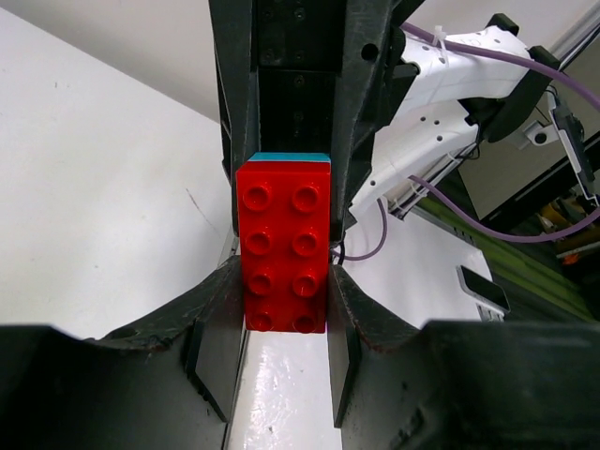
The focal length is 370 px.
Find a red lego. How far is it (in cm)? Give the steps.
Position in the image: (282, 194)
Endpoints: (241, 246), (328, 246)
Size in pixels = 328 - 241 = 87 px
Physical size ≈ 3.2 cm
Distance from the camera = focal length * physical size / size in pixels = 370 * 3.2 / 87 = 13.6 cm
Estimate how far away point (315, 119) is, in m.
0.198
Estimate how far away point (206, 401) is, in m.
0.091
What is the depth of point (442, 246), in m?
0.904
